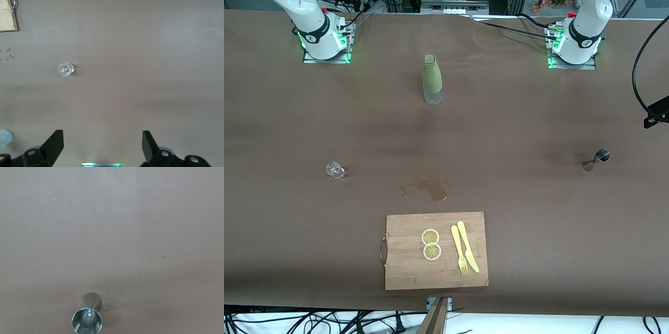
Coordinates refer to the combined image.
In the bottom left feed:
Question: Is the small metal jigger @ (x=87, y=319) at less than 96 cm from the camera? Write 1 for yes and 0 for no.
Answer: 1

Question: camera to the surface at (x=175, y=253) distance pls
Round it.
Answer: 60 cm

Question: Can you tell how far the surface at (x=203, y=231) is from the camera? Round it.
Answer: 60 cm

